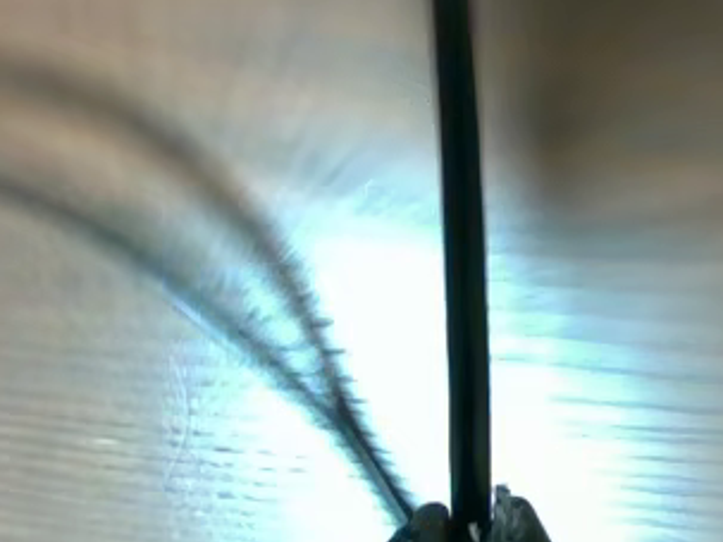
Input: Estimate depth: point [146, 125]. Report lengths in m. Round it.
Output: Close to 0.14 meters.
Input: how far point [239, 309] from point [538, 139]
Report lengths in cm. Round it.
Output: It's about 6 centimeters.
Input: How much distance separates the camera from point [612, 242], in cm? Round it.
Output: That's 13 centimeters.
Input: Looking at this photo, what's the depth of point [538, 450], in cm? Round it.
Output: Its depth is about 15 centimeters.
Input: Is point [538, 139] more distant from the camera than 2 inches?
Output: Yes
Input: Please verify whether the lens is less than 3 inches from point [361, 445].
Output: No
